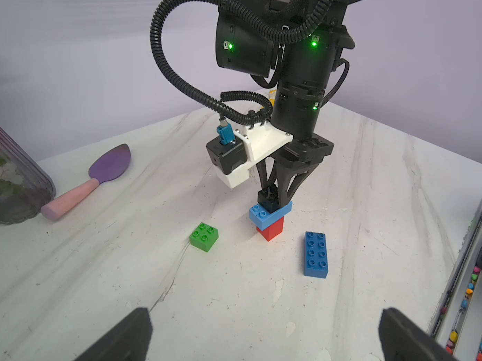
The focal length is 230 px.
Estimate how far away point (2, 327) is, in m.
0.275
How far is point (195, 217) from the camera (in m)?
0.414
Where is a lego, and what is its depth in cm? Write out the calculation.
Position in the image: (316, 269)
Edge pixels: (316, 232), (316, 277)
Span in the image = 277 − 232 = 45 px
True span ≈ 6.7 cm
Depth = focal length × true span / span in the image = 230 × 6.7 / 45 = 34.2 cm
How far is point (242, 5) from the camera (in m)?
0.224
